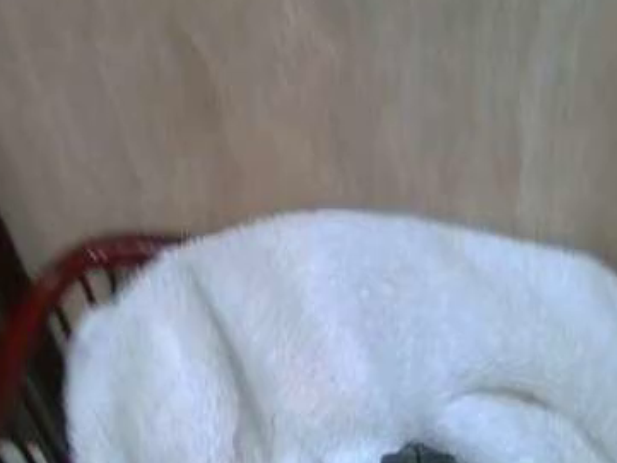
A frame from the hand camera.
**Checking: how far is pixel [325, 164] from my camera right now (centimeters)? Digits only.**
28.8

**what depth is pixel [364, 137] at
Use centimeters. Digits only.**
27.4

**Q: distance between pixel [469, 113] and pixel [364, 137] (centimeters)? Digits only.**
5.2

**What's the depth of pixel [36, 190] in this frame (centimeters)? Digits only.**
35.2

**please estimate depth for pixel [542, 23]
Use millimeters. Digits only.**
225

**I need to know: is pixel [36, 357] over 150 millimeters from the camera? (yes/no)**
Yes.

